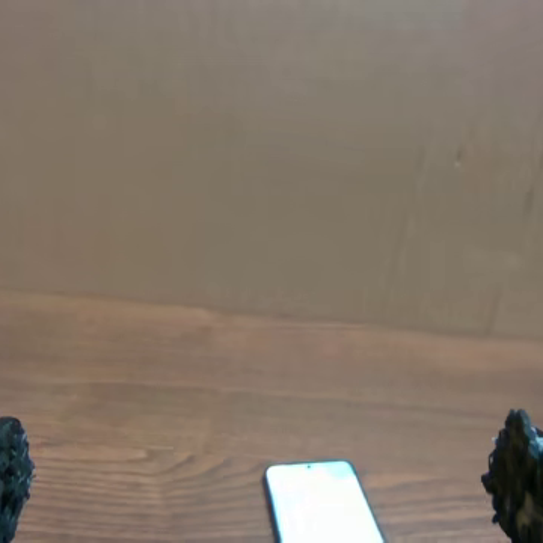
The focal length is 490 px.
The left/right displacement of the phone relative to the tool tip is 3.7cm to the right.
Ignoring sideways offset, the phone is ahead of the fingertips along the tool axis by 19.1cm.
